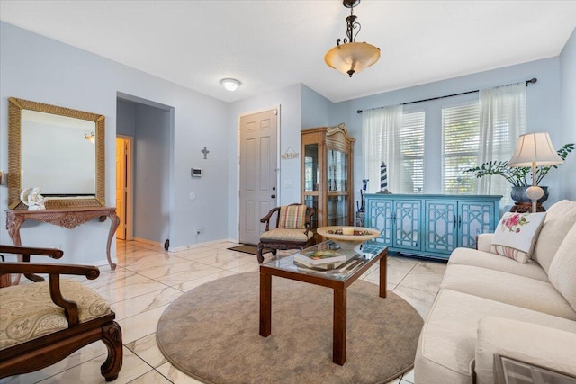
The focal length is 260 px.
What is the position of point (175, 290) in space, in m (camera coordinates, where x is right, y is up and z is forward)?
(-1.12, -0.98, 2.58)

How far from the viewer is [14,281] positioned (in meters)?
2.60

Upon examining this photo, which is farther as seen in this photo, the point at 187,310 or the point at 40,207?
the point at 40,207

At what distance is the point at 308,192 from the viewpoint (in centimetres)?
407

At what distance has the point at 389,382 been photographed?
53.6 inches

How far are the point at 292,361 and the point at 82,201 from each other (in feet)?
10.6

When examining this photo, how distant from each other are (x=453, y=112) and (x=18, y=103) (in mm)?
5488

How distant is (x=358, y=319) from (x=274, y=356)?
78 centimetres

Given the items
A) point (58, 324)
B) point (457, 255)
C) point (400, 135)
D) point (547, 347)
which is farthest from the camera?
point (400, 135)

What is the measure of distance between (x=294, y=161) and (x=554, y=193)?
3.39 m

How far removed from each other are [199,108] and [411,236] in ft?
13.3

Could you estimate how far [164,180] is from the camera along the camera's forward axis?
451 cm

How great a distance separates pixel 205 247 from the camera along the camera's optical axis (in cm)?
450

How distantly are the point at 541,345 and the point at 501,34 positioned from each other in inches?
137

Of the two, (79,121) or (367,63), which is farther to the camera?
(79,121)

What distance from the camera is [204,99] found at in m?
4.68

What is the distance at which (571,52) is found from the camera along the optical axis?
2861mm

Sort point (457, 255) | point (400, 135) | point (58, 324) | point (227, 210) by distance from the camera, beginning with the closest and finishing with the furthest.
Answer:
point (58, 324) < point (457, 255) < point (400, 135) < point (227, 210)

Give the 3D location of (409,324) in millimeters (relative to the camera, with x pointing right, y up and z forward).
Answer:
(901, -985, 1937)

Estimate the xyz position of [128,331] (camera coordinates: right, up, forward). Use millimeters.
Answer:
(-1132, -989, 1844)

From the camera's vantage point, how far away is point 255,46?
3133 millimetres

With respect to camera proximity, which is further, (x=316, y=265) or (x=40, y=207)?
(x=40, y=207)

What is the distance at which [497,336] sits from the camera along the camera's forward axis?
0.76m
